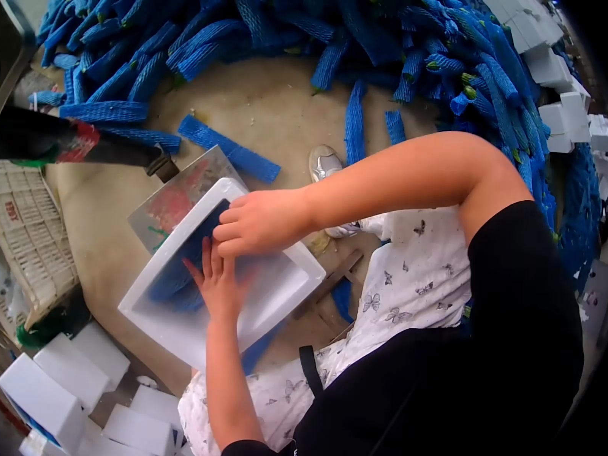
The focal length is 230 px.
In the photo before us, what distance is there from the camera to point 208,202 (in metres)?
0.318

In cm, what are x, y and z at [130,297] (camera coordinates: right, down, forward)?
(-30.0, 12.7, 31.5)

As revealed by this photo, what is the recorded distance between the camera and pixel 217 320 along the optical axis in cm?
34.7

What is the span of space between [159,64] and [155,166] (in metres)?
0.281

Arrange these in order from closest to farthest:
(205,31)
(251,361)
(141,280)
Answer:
1. (141,280)
2. (205,31)
3. (251,361)

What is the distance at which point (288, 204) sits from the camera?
10.32 inches

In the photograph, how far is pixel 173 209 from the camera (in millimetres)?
470

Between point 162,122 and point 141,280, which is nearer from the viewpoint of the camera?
point 141,280

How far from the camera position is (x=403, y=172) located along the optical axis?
0.202 meters

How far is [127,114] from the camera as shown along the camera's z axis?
397 millimetres

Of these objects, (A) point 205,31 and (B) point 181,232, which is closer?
(B) point 181,232

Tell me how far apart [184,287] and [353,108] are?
58.9 centimetres

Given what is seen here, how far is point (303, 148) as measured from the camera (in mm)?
573

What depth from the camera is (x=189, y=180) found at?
0.463 m

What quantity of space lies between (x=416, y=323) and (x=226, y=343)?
12.32 inches

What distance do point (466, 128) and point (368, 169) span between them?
56.4cm

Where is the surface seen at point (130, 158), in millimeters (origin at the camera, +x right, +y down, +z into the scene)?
(-378, -153, 395)

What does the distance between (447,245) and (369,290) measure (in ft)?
0.629

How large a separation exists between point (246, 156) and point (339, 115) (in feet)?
0.886

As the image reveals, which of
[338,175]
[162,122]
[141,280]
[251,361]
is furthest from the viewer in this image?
[251,361]

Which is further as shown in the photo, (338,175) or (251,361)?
(251,361)

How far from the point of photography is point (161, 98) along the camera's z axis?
0.460 meters

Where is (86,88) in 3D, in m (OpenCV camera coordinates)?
(-0.595, -0.399, 0.346)
